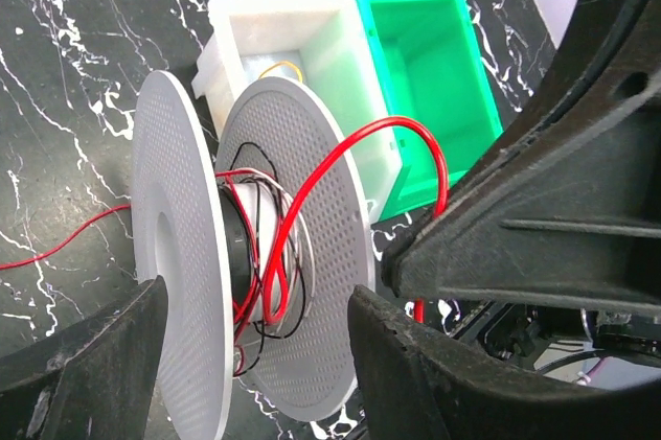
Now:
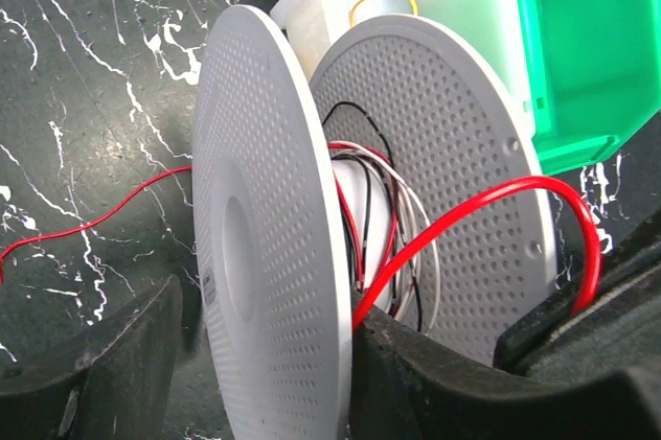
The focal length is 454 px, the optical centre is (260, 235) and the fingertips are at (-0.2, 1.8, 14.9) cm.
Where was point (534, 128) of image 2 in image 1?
[401, 162]
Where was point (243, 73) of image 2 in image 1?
[162, 118]
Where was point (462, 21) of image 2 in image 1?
[339, 87]
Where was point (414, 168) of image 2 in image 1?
[291, 180]
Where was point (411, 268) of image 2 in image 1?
[294, 252]
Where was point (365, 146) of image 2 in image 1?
[259, 170]
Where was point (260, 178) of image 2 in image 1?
[178, 194]
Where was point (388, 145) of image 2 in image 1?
[274, 167]
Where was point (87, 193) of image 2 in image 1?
[40, 229]
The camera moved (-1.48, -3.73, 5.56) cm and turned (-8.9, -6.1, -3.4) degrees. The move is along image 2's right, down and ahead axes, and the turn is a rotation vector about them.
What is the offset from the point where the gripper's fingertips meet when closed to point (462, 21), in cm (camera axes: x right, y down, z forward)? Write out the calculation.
In image 1: (339, 87)
Lens distortion: small
Corrected for the turn = (339, 87) rotated by (8.9, 6.1, 3.4) degrees = (409, 6)
Disparity in x = 409 − 462 = -53 px
Pixels from centre = 409 − 260 = 149 px
Depth = (focal length × move right − pixels from centre × move ahead) / disparity = (454 × (-1.48) − 149 × 5.56) / (-53) = (-671.92 − 828.44) / (-53) = -1500.36 / (-53) = 28.3 cm
Right of the camera ≈ 12.8 cm
Down from the camera ≈ -13.5 cm
Offset = (right, down, depth) − fingertips = (12.8, -13.5, 28.3) − (-0.2, 1.8, 14.9) = (13.0, -15.3, 13.4) cm
Between the fingers? no
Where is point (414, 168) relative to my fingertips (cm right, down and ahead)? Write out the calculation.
In image 1: (291, 180)
Lens distortion: small
Corrected for the turn = (291, 180) rotated by (8.9, 6.1, 3.4) degrees = (347, 109)
Disparity in x = 347 − 414 = -67 px
Pixels from centre = 347 − 260 = 87 px
Depth = (focal length × move right − pixels from centre × move ahead) / disparity = (454 × (-1.48) − 87 × 5.56) / (-67) = (-671.92 − 483.72) / (-67) = -1155.64 / (-67) = 17.2 cm
Right of the camera = (x − centre x) × depth / focal length = (414 − 260) × 17.2 / 454 = 5.8 cm
Down from the camera = (y − centre y) × depth / focal length = (168 − 235) × 17.2 / 454 = -2.5 cm
Offset = (right, down, depth) − fingertips = (5.8, -2.5, 17.2) − (-0.2, 1.8, 14.9) = (6.0, -4.3, 2.3) cm
Between the fingers? no
